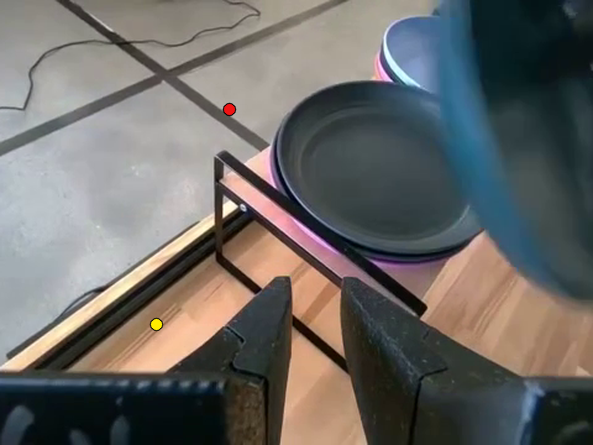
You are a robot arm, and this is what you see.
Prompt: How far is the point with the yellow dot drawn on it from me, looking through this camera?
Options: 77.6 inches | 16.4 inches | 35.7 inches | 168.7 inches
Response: 16.4 inches

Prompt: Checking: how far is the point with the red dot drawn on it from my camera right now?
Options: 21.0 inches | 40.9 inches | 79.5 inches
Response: 79.5 inches

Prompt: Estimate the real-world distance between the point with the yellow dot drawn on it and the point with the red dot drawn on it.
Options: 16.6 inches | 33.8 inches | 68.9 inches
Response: 68.9 inches

